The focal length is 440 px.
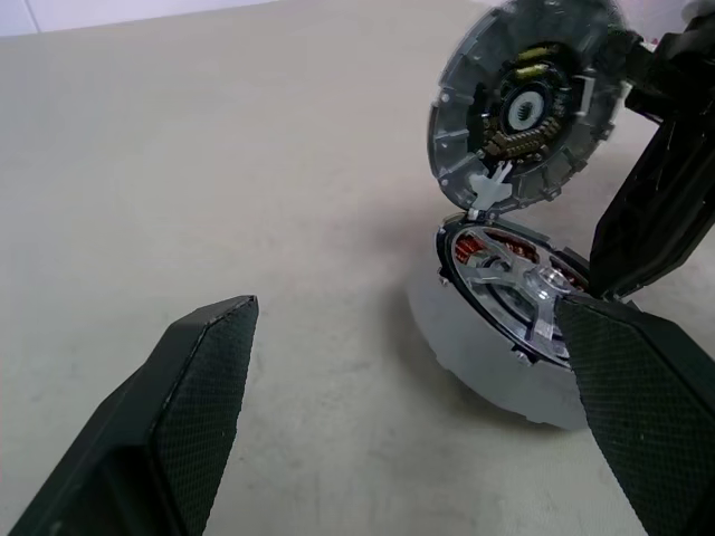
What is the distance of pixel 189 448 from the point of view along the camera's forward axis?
0.066m

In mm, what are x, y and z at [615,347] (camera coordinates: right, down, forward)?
(46, 14, 79)

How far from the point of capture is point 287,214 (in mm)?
240

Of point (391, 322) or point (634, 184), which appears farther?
point (391, 322)

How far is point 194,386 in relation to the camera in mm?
68

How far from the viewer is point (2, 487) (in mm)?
133

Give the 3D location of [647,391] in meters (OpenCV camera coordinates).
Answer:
(0.046, 0.019, 0.070)

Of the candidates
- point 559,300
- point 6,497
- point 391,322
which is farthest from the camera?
point 391,322

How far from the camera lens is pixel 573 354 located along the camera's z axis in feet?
0.308

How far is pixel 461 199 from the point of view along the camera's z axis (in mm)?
167

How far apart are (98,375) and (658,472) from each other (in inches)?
6.83

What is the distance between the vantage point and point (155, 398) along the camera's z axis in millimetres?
62

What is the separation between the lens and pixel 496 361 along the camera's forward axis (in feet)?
0.470

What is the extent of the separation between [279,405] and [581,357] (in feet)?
0.356

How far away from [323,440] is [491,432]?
0.059 meters

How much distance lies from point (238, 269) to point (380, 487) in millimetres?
116

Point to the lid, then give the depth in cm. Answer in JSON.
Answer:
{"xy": [524, 106], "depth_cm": 14.9}

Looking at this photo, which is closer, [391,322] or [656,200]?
[656,200]
